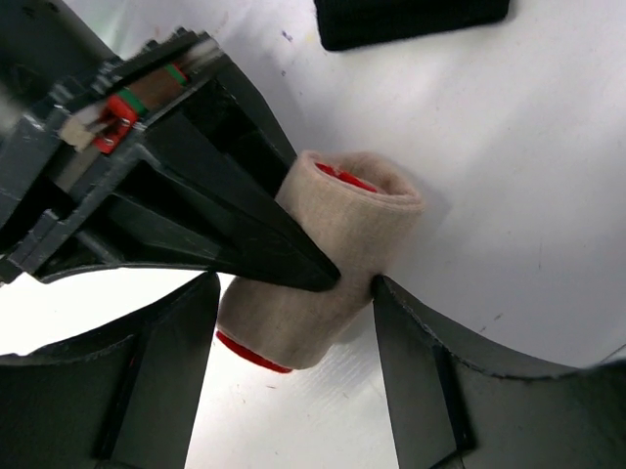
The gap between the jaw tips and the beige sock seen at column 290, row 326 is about 0.018m.
